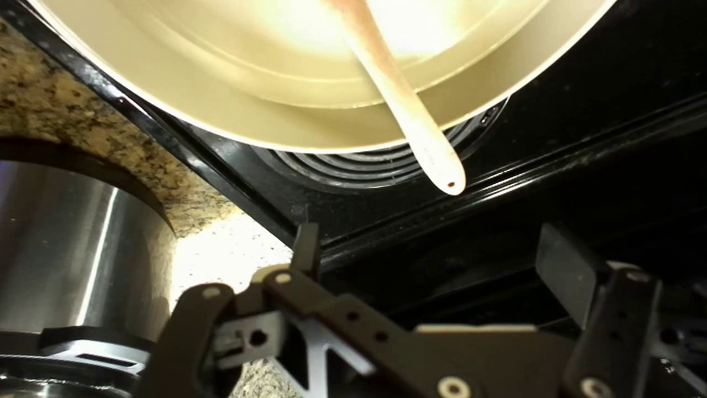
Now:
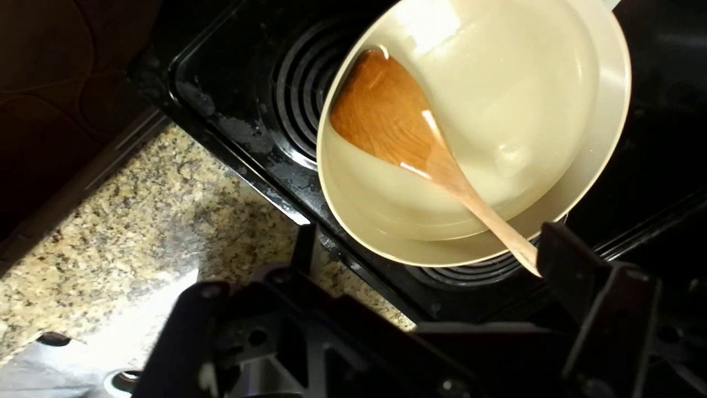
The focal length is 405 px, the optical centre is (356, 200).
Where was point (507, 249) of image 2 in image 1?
[405, 139]
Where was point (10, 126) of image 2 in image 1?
out of view
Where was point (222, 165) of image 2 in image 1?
out of view
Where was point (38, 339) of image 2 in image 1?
out of view
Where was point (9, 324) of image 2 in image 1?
out of view
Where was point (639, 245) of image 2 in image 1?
[577, 166]
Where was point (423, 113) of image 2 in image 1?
out of view
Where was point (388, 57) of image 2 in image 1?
out of view
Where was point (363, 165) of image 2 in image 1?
out of view
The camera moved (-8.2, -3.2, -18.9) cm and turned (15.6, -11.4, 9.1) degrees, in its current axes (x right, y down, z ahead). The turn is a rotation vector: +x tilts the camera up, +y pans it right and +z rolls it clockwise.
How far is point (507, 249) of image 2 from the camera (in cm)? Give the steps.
Match in image 1: (405, 139)
Lens distortion: small
With the camera's turn undone = (405, 139) rotated by (-15.6, 11.4, -9.1) degrees = (488, 236)
Shift in x = 488 - 507 = -19 px
Pixels from centre = 488 - 356 = 132 px
Depth = (focal length × move right - pixels from centre × move ahead) / shift = (405 × (-8.2) - 132 × (-18.9)) / (-19) = (-3321 - (-2494.8)) / (-19) = -826.2 / (-19) = 43.5 cm
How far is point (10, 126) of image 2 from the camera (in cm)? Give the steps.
Match in image 1: out of view, so can't triangulate
Estimated depth ≈ 122.3 cm
